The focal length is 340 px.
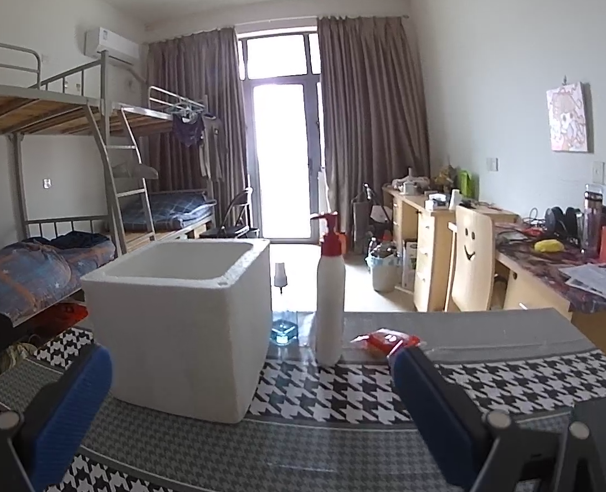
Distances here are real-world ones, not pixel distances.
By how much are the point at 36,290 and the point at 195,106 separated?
235.6cm

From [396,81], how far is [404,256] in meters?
1.870

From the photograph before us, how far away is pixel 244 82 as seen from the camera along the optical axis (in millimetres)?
3277

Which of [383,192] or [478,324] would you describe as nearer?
[478,324]

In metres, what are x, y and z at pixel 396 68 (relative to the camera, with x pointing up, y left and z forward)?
(1.764, -1.000, 2.983)

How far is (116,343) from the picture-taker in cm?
25.8

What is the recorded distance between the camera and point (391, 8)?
9.303ft

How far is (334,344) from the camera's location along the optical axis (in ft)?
1.234

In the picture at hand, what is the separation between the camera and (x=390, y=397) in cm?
31.9

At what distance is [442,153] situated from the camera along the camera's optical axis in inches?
107.24

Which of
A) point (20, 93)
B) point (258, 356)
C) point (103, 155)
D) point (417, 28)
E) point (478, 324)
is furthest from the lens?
point (417, 28)

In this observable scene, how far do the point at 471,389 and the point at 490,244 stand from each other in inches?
27.01

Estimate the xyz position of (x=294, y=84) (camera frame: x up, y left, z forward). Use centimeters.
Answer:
(169.3, 4.5, 328.6)

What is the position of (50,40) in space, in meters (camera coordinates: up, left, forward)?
(1.696, 1.931, 1.762)

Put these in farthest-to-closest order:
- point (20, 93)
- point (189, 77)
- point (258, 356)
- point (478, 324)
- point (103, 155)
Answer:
point (189, 77)
point (103, 155)
point (20, 93)
point (478, 324)
point (258, 356)

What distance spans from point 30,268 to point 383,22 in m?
3.607

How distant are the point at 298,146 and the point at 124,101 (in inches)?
74.45

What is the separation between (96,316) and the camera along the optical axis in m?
0.249

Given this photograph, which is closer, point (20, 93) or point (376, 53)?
point (20, 93)

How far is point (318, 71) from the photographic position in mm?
3211

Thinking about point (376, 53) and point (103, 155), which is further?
point (376, 53)

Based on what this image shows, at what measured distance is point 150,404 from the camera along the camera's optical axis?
0.281 m

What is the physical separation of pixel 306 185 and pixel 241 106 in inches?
42.07
